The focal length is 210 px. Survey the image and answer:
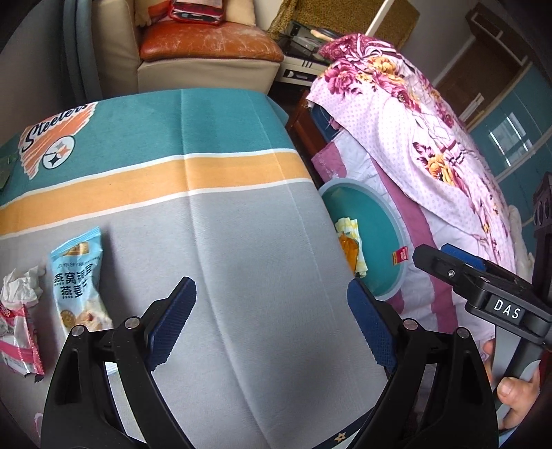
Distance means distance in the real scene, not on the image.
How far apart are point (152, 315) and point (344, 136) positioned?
0.620 meters

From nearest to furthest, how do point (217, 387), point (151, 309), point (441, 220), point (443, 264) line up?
point (151, 309) < point (443, 264) < point (217, 387) < point (441, 220)

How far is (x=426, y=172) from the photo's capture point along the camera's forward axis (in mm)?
347

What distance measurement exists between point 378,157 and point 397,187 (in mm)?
87

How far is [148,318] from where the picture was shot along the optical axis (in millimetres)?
71

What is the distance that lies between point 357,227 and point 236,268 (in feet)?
1.208

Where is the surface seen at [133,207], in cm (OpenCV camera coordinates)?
(-13.8, -1.8, 18.2)

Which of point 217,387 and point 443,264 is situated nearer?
point 443,264

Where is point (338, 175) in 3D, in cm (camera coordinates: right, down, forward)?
(21.1, -15.4, 62.3)

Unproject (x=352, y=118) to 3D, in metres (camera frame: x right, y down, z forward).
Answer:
(0.226, -0.290, 0.499)

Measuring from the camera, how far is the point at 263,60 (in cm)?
72.8

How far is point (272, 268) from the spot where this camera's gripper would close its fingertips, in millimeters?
74

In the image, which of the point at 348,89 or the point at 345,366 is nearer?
the point at 345,366

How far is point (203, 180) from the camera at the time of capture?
0.219 m

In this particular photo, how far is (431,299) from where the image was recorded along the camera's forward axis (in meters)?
0.378

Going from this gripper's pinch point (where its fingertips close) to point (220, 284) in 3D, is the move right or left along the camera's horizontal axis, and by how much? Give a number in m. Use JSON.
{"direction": "left", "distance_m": 0.044}

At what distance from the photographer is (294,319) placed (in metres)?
0.189

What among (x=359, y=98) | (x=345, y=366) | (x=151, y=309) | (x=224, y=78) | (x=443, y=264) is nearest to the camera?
(x=151, y=309)

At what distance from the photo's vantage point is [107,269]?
150 millimetres

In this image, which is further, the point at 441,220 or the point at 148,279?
the point at 441,220

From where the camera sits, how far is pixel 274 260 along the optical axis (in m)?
0.209

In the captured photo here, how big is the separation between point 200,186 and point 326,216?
151 millimetres

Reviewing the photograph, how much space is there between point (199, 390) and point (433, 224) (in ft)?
1.683

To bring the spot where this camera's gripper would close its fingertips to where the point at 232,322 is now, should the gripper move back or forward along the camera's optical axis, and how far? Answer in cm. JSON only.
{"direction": "forward", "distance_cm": 4.0}

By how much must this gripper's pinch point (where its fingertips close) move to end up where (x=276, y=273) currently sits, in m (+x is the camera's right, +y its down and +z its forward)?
(0.007, 0.013, 0.073)

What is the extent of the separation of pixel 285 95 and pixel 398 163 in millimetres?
1076

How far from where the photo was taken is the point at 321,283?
0.214 metres
